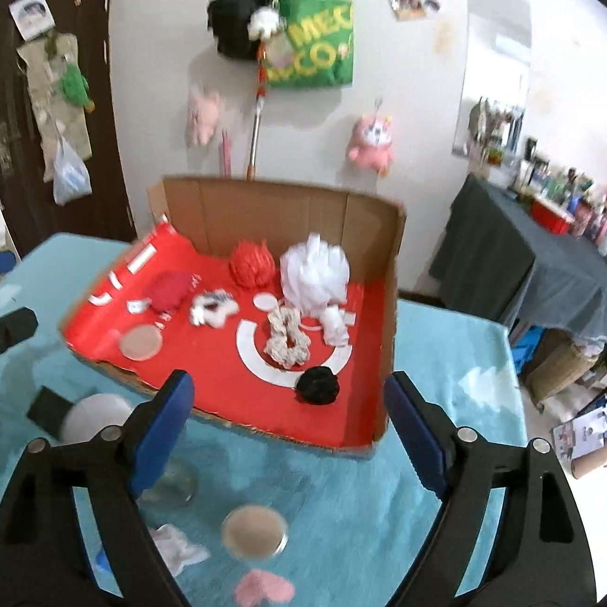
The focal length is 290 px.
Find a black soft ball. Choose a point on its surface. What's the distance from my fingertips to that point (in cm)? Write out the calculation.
Where the fingertips would meet: at (289, 377), depth ≈ 12.9 cm
Black soft ball: at (316, 386), depth ≈ 25.9 cm
Ahead = object depth − fingertip depth = 25.9 − 12.9 = 13.0 cm
Right of the fingertips ≈ 2.7 cm
Down from the fingertips ≈ 4.6 cm
Total distance = √(ahead² + right² + down²) = √(13.0² + 2.7² + 4.6²) = 14.1 cm
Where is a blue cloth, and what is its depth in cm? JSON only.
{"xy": [360, 519], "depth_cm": 19.0}
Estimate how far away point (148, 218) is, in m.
1.648
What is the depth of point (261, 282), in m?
0.394
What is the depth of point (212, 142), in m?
1.222
